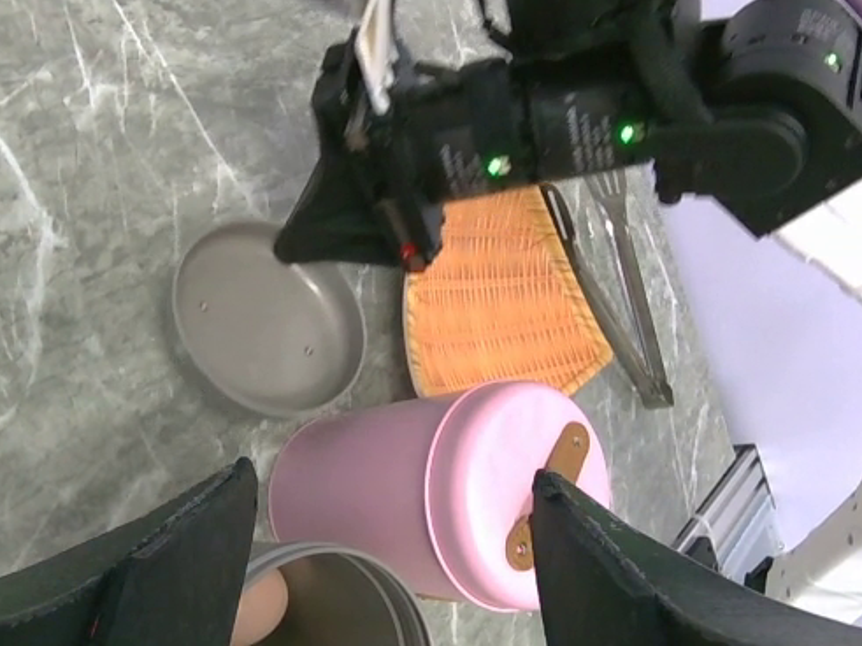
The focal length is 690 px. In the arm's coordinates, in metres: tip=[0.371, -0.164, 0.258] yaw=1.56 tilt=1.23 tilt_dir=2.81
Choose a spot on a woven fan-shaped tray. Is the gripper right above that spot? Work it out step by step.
Woven fan-shaped tray: at (497, 313)
Going straight down, the gripper lands at: (68, 521)
Gap right in the image ≈ 0.294 m
Gap up in the image ≈ 0.178 m
Image right, in the arm's axes = (cos(yaw), sin(yaw)) = (cos(1.56), sin(1.56)) = (0.011, 1.000)
Image up, in the arm's axes = (-sin(yaw), cos(yaw)) = (-1.000, 0.011)
Move = gap right · image right + gap up · image up = 0.294 · (0.011, 1.000) + 0.178 · (-1.000, 0.011) = (-0.175, 0.296) m
Target = tip + move = (0.371, -0.164) + (-0.175, 0.296) = (0.196, 0.132) m
Distance to move = √((-0.175)² + 0.296²) = 0.344 m
Lined up (within 0.02 m)? 0.344 ≥ 0.02, so no
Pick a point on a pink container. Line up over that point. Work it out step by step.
Pink container: at (418, 483)
Going straight down, the gripper lands at: (68, 521)
Gap right in the image ≈ 0.105 m
Gap up in the image ≈ 0.017 m
Image right, in the arm's axes = (cos(yaw), sin(yaw)) = (cos(1.56), sin(1.56)) = (0.011, 1.000)
Image up, in the arm's axes = (-sin(yaw), cos(yaw)) = (-1.000, 0.011)
Move = gap right · image right + gap up · image up = 0.105 · (0.011, 1.000) + 0.017 · (-1.000, 0.011) = (-0.016, 0.105) m
Target = tip + move = (0.371, -0.164) + (-0.016, 0.105) = (0.355, -0.059) m
Distance to move = √((-0.016)² + 0.105²) = 0.106 m
Lined up before moving (within 0.02 m)? 0.106 ≥ 0.02, so no
